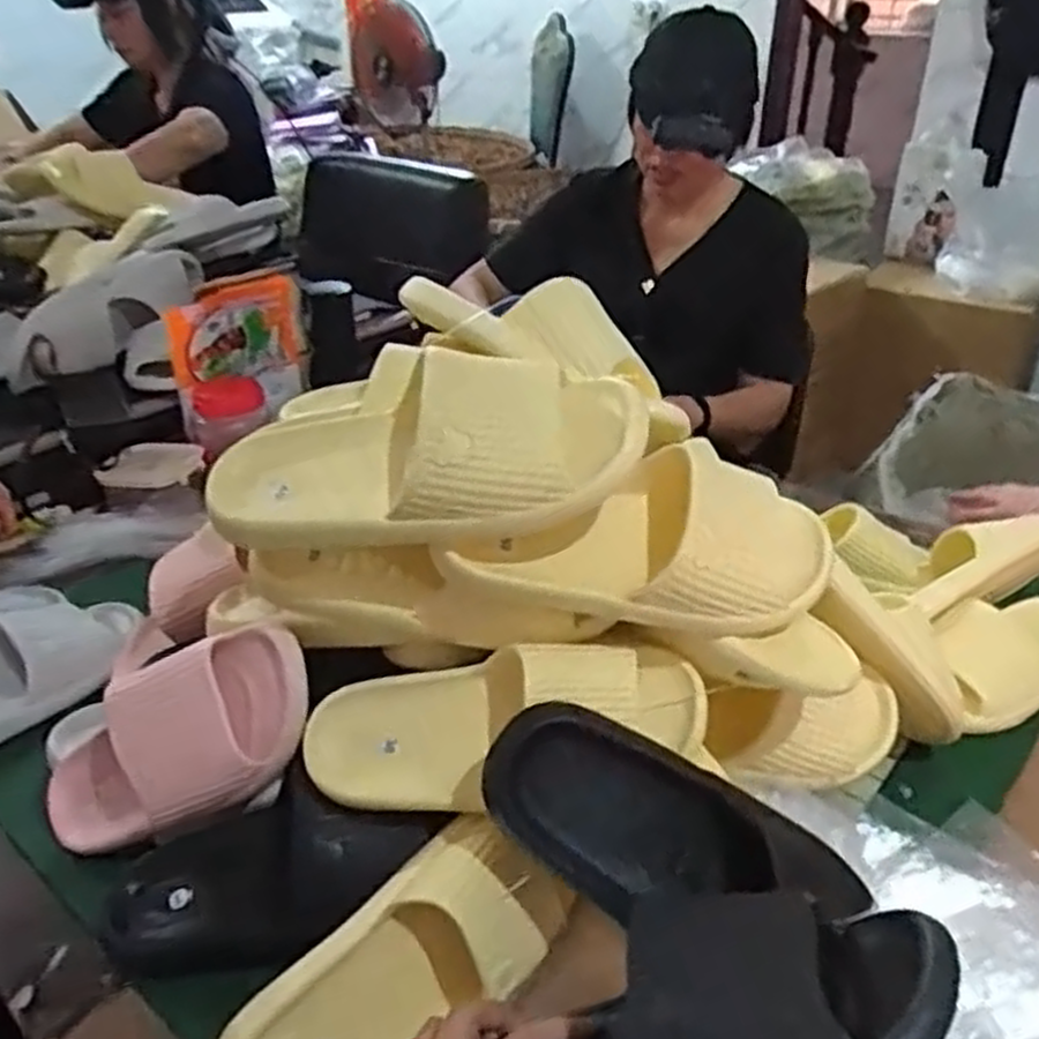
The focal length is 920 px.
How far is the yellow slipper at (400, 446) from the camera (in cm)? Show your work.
Edge pixels: (219, 457), (648, 438)
True span across the line of sight ≈ 25.9 cm
Apparent span = √((648 − 219)² + (457 − 438)²) = 429 px
Distance from the camera = focal length × true span / apparent span = 920 × 25.9 / 429 = 55.5 cm
